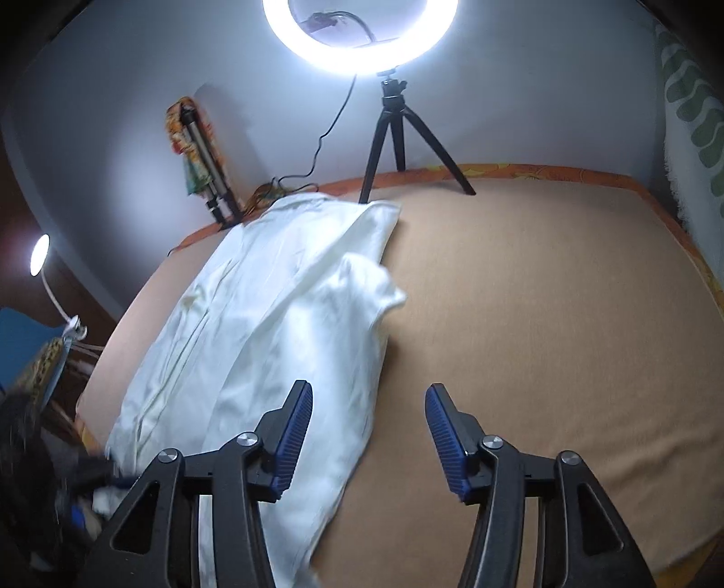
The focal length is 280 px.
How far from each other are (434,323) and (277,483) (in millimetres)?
187

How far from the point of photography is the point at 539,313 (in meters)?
0.202

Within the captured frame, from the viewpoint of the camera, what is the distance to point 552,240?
0.251 meters

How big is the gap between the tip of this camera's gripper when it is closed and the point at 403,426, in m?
0.073

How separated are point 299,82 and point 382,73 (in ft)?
0.640

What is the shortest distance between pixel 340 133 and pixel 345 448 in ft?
1.658

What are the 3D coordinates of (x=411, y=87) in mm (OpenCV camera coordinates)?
(83, -375, 355)

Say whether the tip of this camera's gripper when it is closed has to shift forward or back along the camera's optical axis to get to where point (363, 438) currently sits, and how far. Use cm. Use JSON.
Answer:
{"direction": "forward", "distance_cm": 5.2}

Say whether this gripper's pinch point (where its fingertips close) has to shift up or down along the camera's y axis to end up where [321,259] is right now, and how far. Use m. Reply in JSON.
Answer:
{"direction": "up", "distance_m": 0.088}

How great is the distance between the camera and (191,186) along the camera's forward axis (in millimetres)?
493

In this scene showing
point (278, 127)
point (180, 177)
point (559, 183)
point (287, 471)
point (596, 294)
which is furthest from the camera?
point (180, 177)

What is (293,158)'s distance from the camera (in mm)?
502

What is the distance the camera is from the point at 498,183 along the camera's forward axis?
36.1cm

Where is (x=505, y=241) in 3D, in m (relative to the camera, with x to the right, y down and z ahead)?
(0.157, -0.077, 0.273)

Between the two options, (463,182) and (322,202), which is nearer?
(463,182)

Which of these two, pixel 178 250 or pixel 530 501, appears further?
pixel 178 250

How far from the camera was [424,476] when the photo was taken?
15.6 cm

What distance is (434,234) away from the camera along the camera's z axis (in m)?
0.317

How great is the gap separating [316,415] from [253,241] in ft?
1.095

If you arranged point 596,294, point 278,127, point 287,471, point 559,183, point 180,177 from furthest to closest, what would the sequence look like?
1. point 180,177
2. point 278,127
3. point 559,183
4. point 596,294
5. point 287,471

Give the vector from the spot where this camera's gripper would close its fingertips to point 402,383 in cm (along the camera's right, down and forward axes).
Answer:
(2.9, 1.7, 7.3)

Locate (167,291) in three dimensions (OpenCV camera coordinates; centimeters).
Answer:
(-40.5, -4.3, 48.3)

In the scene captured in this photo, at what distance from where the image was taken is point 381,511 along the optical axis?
146 millimetres

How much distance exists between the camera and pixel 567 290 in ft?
0.675

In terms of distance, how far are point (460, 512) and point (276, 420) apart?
13.4cm

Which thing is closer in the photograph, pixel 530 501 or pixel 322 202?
pixel 530 501

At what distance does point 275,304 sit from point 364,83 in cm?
40.3
